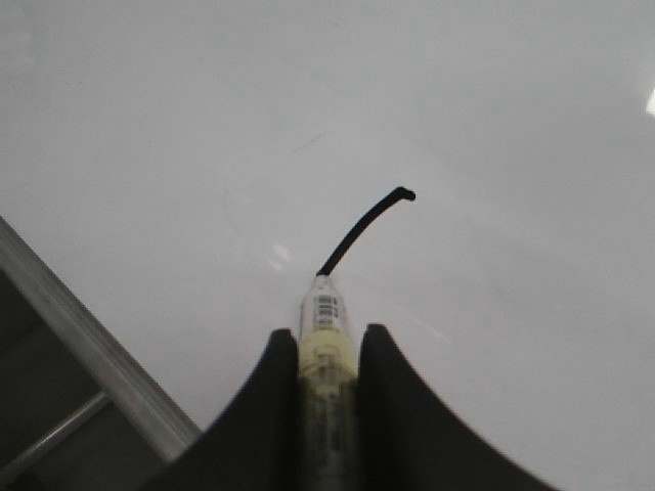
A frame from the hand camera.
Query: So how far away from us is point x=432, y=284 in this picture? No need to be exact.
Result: From where the picture was taken, point x=432, y=284 is about 17 centimetres away.
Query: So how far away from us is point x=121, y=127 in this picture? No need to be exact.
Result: From where the picture was taken, point x=121, y=127 is about 24 centimetres away.
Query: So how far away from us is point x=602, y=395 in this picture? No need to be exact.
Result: From where the picture was taken, point x=602, y=395 is about 15 centimetres away.
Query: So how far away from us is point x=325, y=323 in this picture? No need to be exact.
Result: From where the picture was taken, point x=325, y=323 is about 12 centimetres away.
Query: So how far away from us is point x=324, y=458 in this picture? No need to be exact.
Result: From where the picture was taken, point x=324, y=458 is about 9 centimetres away.
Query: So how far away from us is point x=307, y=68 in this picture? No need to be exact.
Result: From where the picture was taken, point x=307, y=68 is about 21 centimetres away.
